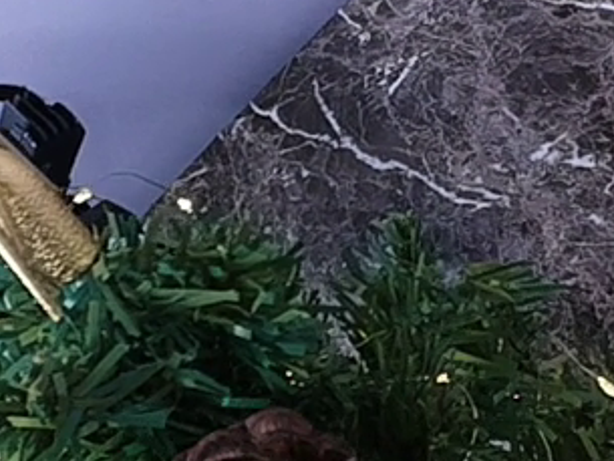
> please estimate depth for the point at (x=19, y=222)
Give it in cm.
Somewhere near 11.1 centimeters.
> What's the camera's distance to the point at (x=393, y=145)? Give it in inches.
Approximately 19.4 inches.
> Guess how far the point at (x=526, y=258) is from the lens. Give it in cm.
About 38.7 centimeters.
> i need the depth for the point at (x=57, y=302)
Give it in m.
Looks like 0.111 meters.
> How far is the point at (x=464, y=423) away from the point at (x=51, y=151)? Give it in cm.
The distance is about 17.6 centimeters.
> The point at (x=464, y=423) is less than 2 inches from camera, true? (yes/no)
no
